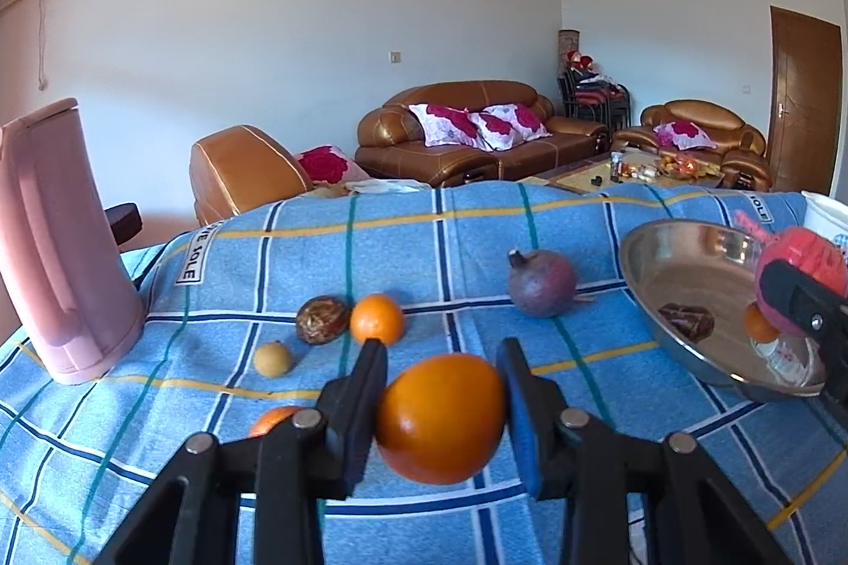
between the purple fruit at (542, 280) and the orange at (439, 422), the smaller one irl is the orange.
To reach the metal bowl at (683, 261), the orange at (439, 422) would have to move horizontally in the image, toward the right.
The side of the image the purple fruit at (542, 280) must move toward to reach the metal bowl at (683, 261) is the right.
